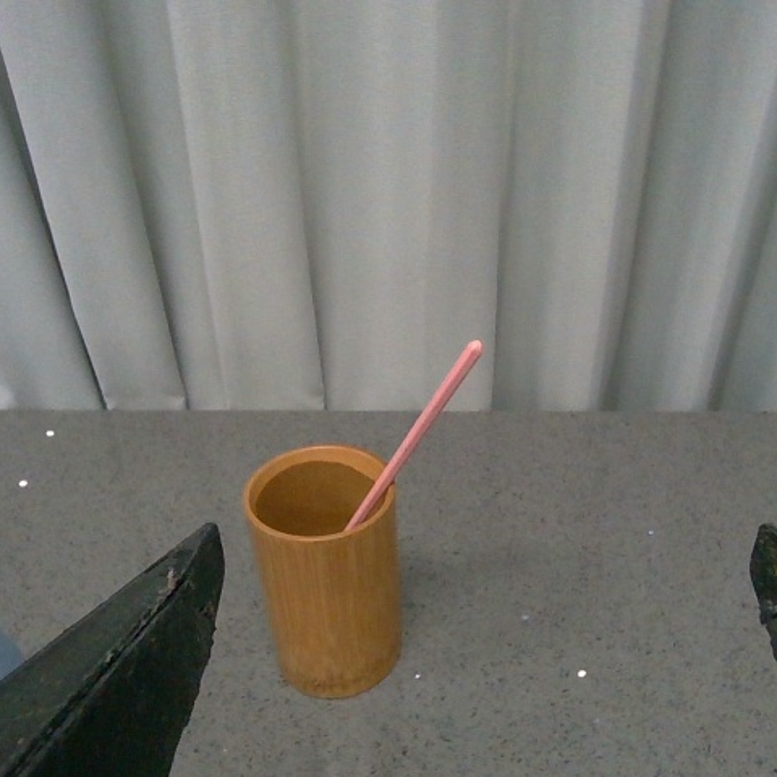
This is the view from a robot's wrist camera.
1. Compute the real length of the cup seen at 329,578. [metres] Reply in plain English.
I'd say 0.15 m.
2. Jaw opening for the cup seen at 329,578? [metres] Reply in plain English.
Around 0.07 m, I'd say.
